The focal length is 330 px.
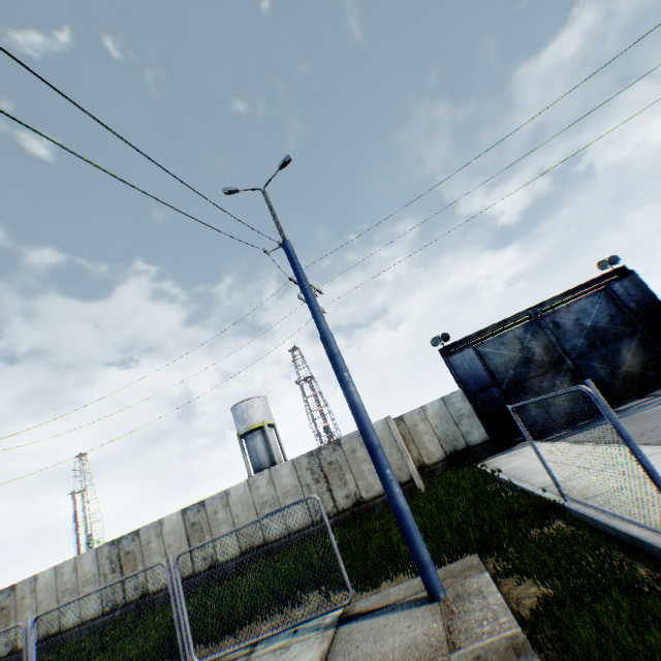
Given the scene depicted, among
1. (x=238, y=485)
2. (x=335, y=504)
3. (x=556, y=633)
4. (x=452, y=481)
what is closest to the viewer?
(x=556, y=633)

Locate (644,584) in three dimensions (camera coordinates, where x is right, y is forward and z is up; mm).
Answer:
(3767, 3959, -3037)

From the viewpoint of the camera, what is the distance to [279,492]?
15477 millimetres

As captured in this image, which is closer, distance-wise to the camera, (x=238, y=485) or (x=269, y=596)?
(x=269, y=596)

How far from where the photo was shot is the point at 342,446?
1546 centimetres

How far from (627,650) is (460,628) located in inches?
78.1

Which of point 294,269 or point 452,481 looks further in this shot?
point 452,481

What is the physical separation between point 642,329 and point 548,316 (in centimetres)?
426

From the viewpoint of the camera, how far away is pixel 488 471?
13.6 metres

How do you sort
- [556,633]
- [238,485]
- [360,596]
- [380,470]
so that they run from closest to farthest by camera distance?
1. [556,633]
2. [380,470]
3. [360,596]
4. [238,485]

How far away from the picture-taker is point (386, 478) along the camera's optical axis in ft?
20.0

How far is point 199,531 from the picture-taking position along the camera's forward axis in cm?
1573

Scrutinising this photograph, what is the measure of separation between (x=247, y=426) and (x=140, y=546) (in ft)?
61.5

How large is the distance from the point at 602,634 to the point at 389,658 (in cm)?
261

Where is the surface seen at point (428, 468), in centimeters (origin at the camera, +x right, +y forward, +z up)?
(512, 1733, -723)

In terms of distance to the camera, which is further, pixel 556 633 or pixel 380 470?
pixel 380 470

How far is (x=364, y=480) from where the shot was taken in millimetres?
14820

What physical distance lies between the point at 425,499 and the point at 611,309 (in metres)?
15.1

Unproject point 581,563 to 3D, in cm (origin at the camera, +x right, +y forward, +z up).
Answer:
(364, 478, -337)

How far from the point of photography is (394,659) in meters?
4.41

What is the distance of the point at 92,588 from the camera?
1605 centimetres

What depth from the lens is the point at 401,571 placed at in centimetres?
775

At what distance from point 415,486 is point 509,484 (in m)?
4.96
